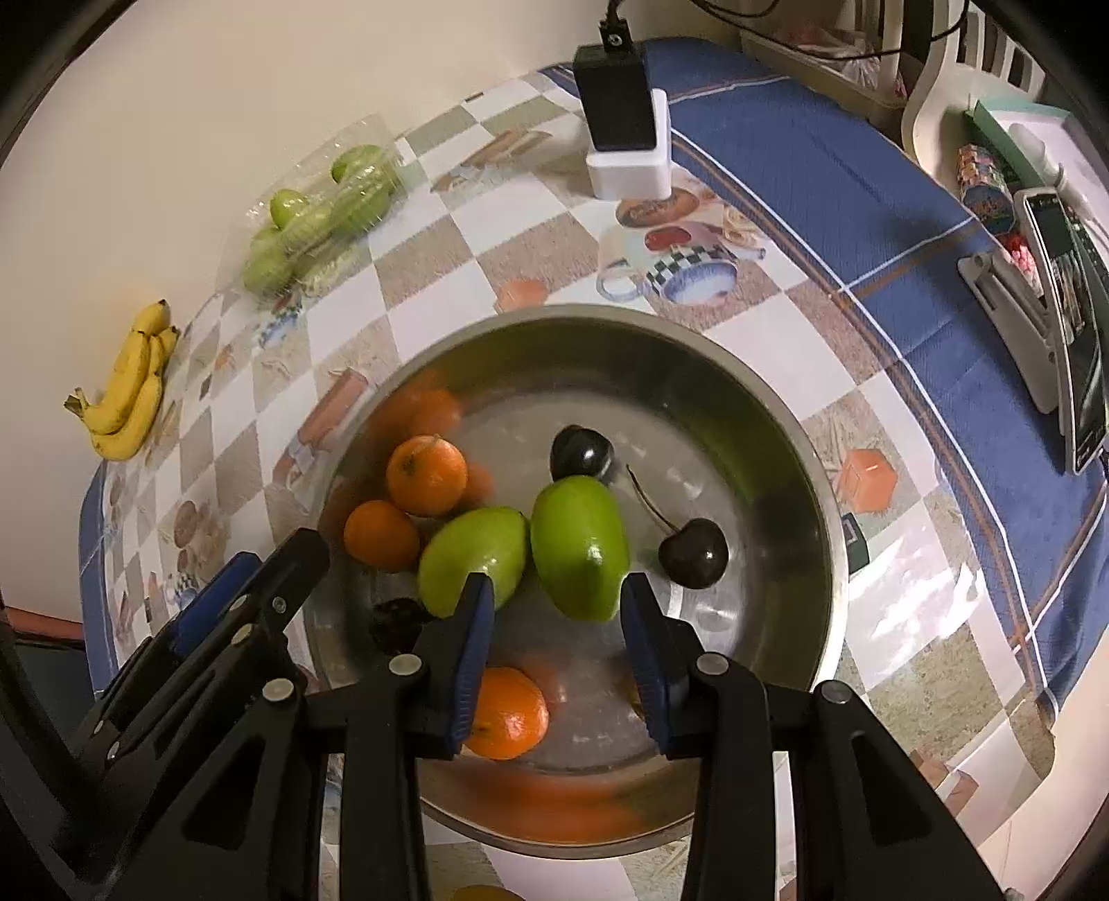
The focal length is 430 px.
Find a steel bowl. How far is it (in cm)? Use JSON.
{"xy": [798, 444], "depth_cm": 13.6}
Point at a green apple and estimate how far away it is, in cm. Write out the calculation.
Location: (581, 548)
Edge pixels: (571, 476), (590, 621)
Size in pixels = √((590 - 571)² + (621 - 476)²) = 146 px
Actual size ≈ 5.5 cm
Depth = focal length × actual size / size in pixels = 430 × 5.5 / 146 = 16.2 cm
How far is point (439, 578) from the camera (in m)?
0.160
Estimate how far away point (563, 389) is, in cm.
19.7
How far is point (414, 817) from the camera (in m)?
0.044
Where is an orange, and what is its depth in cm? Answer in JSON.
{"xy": [382, 536], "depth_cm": 17.9}
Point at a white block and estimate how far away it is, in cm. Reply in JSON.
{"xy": [631, 175], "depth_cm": 20.2}
